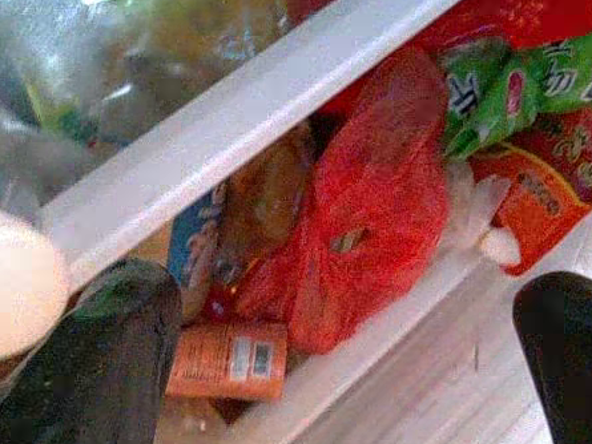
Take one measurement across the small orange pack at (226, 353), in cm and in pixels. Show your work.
True size ≈ 4.1 cm
Edge pixels: (226, 325), (226, 399)
Apparent size = 399 − 325 = 74 px
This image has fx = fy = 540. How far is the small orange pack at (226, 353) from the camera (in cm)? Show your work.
Distance from the camera = focal length × true size ÷ apparent size = 540 × 4.1 ÷ 74 = 29.9 cm
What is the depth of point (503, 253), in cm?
35.7
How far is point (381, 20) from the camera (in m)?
0.194
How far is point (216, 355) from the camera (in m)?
0.298
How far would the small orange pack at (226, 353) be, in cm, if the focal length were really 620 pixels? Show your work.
Distance from the camera = focal length × true size ÷ apparent size = 620 × 4.1 ÷ 74 = 34.4 cm
